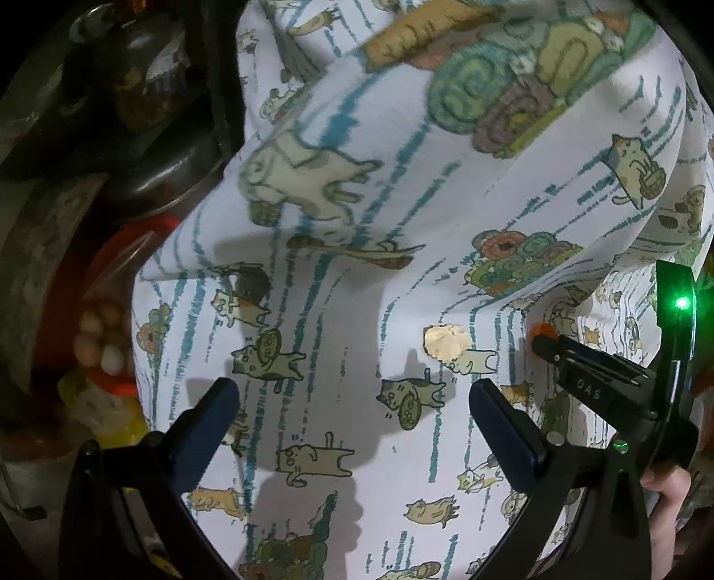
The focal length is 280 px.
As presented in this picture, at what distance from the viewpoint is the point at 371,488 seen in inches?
6.25

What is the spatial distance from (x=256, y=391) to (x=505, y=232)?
17.9 cm

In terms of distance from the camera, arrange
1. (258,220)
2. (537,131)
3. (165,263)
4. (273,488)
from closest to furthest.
(537,131) → (258,220) → (165,263) → (273,488)

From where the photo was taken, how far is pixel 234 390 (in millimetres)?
100

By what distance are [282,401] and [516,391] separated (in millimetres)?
195

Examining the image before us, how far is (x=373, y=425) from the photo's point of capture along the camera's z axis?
0.581 feet

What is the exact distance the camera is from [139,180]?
0.827ft

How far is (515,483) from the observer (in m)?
0.06

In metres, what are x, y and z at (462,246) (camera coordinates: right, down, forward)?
(0.055, -0.028, 0.132)

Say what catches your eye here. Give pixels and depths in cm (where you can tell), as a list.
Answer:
- red basin (63, 277)
- sheet (357, 201): 7.1 cm
- orange scrap (542, 331): 21.6 cm

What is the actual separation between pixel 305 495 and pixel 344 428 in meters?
0.06

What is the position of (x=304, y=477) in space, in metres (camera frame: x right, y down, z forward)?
(-0.034, 0.120, 0.156)

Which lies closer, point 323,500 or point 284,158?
point 284,158

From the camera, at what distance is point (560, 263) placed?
0.13 metres

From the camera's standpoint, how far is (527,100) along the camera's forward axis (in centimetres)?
3.8

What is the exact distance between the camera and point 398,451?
0.17 meters

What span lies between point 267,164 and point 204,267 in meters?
0.08

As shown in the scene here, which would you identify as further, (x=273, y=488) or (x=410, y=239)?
(x=273, y=488)
